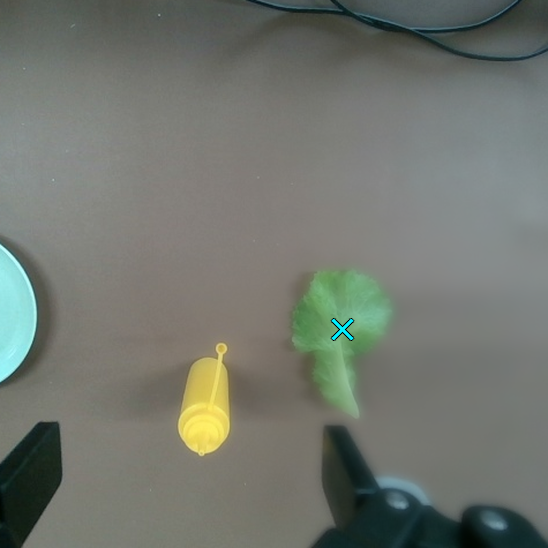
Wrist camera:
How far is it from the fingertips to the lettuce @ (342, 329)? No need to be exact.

Roughly 39 cm

